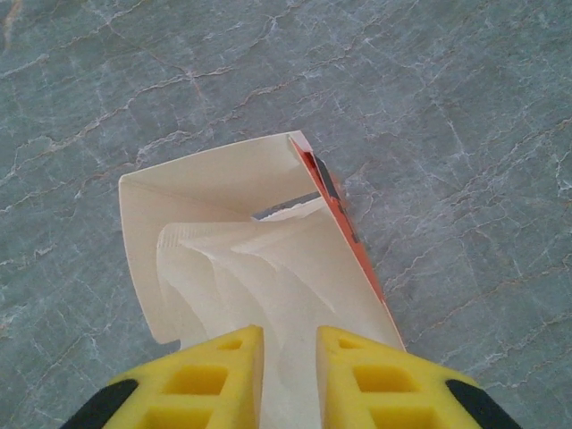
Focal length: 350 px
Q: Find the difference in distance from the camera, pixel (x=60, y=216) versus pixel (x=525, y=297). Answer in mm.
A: Pixel (x=60, y=216) is farther from the camera than pixel (x=525, y=297) by 39 mm.
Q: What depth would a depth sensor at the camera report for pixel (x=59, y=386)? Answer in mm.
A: The depth at pixel (x=59, y=386) is 218 mm.
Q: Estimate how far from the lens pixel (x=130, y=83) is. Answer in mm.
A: Seen from the camera, pixel (x=130, y=83) lies at a depth of 246 mm.
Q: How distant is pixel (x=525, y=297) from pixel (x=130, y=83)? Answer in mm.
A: distance from pixel (x=130, y=83) to pixel (x=525, y=297) is roughly 288 mm
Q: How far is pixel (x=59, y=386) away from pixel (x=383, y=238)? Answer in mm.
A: distance from pixel (x=59, y=386) to pixel (x=383, y=238) is roughly 223 mm
